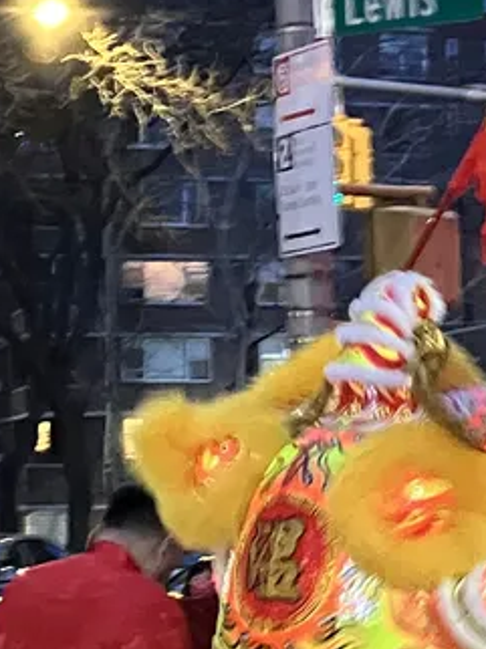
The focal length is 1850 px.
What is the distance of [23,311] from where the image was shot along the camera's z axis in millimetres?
32035

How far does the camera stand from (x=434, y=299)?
377 cm

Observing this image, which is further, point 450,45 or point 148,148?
point 450,45

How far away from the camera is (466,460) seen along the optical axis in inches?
130

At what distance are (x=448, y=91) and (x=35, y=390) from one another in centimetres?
2210

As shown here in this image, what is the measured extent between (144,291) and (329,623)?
3931cm

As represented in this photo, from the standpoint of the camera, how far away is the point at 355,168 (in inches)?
313

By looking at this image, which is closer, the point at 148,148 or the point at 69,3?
the point at 69,3

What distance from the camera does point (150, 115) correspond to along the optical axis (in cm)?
2703

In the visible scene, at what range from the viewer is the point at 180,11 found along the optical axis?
28.7 m

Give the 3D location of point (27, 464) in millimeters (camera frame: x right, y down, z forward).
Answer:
(-5070, 3301, 43750)

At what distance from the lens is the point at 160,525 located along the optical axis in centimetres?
455

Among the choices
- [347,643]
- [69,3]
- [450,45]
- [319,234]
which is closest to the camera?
[347,643]

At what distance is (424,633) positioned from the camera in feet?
10.7

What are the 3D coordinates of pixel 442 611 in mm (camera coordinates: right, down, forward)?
(352, 507, 3240)

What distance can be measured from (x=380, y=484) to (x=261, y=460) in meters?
0.60

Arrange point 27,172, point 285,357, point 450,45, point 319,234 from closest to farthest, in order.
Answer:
point 285,357 < point 319,234 < point 27,172 < point 450,45

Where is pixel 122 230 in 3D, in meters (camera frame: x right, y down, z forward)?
(-1.95, -1.50, 30.32)

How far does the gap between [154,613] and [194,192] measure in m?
31.9

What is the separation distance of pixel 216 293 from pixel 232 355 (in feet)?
11.1

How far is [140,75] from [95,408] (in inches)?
534

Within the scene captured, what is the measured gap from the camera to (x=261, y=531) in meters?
3.55
